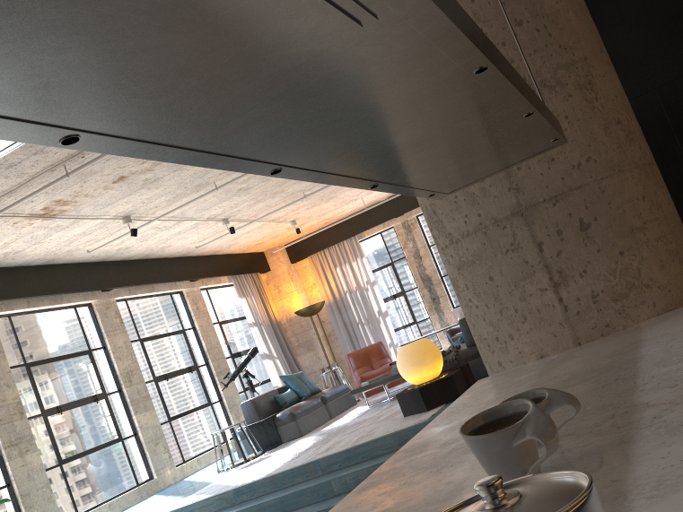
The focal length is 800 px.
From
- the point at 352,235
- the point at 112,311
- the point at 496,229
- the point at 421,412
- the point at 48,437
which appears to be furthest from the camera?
the point at 352,235

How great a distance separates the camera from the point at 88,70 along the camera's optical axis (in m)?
0.93

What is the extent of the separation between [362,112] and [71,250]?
9.04 metres

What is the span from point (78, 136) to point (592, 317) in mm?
2518

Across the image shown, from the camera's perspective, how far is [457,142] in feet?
7.16

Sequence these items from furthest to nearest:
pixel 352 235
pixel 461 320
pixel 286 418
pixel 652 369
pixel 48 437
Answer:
pixel 352 235, pixel 286 418, pixel 48 437, pixel 461 320, pixel 652 369

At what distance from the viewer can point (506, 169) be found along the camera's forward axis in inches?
119

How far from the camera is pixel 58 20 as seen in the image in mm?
799

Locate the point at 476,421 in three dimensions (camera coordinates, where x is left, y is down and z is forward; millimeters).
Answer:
(-254, 314, 1494)

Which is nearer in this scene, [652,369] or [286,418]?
[652,369]

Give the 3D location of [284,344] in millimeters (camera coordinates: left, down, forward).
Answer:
(1065, 1652, 14831)

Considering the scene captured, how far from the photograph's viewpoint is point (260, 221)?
12519 mm

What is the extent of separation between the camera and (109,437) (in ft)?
33.8

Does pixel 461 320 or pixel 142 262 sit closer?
pixel 461 320

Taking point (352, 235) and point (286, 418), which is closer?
point (286, 418)

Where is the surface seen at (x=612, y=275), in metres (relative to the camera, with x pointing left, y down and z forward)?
(-1.10, 0.08, 3.19)

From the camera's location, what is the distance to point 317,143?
5.40 feet

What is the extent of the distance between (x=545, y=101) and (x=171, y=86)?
2.49m

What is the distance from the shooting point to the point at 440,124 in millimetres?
1898

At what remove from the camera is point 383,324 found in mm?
15212

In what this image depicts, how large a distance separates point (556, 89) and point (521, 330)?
1021mm

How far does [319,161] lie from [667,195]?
2.20 m

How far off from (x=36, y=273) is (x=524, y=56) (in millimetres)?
8076
